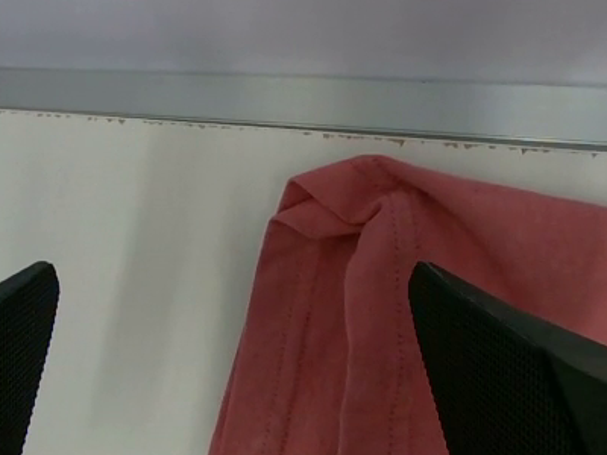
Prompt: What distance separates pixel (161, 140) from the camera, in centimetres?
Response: 22.6 cm

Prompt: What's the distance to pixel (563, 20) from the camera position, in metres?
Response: 0.172 m

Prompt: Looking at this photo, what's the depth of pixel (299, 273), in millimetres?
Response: 198 mm

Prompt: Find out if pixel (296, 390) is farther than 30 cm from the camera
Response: No

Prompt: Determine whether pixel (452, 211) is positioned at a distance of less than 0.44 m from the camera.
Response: Yes

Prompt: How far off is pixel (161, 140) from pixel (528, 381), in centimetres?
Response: 16.7 cm

